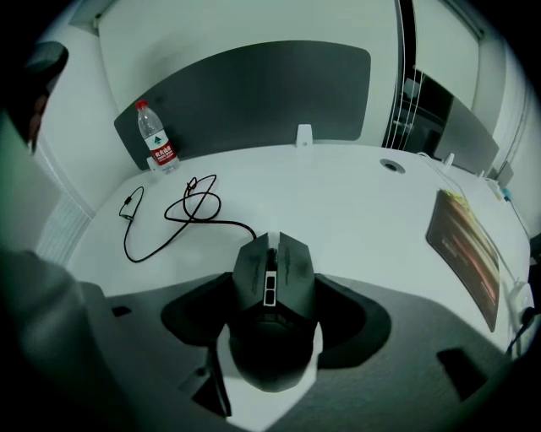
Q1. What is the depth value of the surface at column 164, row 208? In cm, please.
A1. 20.7 centimetres

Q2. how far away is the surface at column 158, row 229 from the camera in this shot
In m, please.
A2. 0.174 metres

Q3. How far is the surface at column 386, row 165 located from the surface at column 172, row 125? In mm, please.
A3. 573 millimetres

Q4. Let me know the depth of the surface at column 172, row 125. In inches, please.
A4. 10.4 inches

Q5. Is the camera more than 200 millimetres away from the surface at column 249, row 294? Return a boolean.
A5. false

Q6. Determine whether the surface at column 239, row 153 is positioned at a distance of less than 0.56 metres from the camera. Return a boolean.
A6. true

